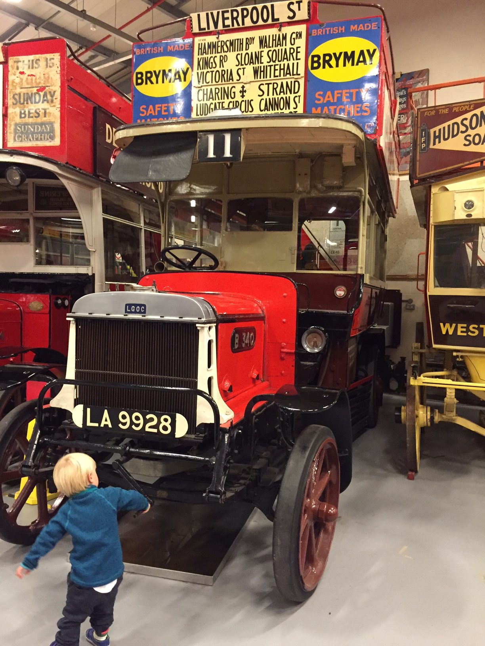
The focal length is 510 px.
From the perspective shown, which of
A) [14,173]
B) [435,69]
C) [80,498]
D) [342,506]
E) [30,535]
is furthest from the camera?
[435,69]

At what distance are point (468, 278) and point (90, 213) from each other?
3480mm

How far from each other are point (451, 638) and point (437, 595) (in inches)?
12.7

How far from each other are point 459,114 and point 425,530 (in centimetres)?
318

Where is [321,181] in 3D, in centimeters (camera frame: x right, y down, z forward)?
(63, -113, 406)

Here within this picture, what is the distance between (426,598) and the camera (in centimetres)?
246

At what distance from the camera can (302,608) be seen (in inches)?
92.6

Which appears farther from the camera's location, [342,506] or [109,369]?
[342,506]

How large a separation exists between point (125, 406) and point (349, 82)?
134 inches

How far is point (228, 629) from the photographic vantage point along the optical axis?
7.19ft

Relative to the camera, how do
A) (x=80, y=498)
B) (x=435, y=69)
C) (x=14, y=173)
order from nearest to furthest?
(x=80, y=498), (x=14, y=173), (x=435, y=69)

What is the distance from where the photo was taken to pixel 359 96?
14.0 ft

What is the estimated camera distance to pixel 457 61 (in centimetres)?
835

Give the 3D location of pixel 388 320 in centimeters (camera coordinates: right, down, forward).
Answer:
(193, -3, 671)

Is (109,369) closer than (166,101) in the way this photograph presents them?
Yes

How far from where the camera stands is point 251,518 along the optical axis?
3.22 m

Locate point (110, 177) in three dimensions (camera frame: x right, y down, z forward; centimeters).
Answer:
(-86, -94, 328)

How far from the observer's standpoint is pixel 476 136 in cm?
401

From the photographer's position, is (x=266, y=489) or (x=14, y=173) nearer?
(x=266, y=489)

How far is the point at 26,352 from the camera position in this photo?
464cm

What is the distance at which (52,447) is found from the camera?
2.52 m

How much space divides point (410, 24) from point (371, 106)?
5881 millimetres

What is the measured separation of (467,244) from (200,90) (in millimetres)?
2708
